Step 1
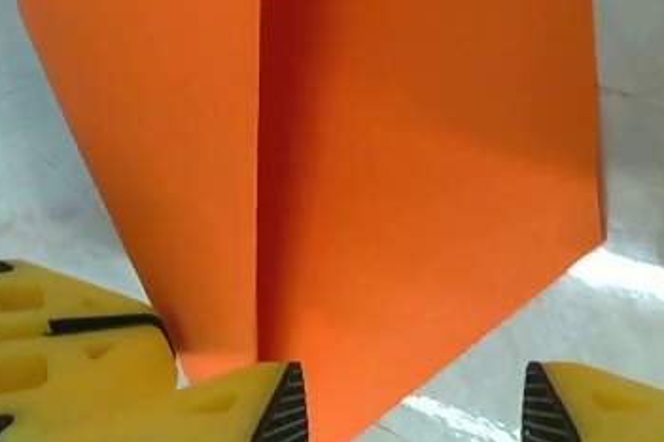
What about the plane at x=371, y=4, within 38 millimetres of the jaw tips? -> nope
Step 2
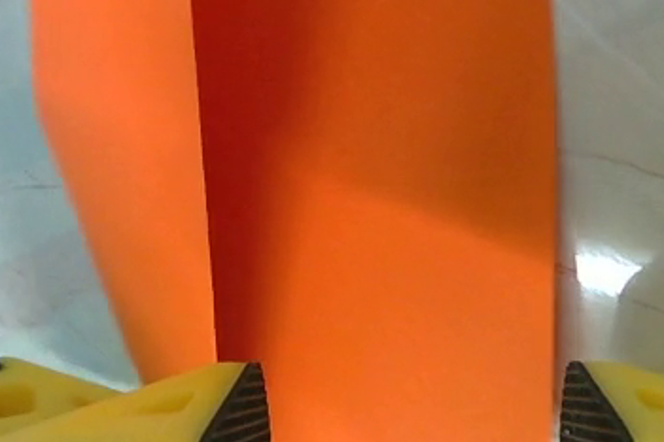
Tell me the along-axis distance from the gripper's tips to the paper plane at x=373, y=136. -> Approximately 27 millimetres.
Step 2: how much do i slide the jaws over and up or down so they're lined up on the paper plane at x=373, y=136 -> 6 millimetres left and 23 millimetres up, roughly.
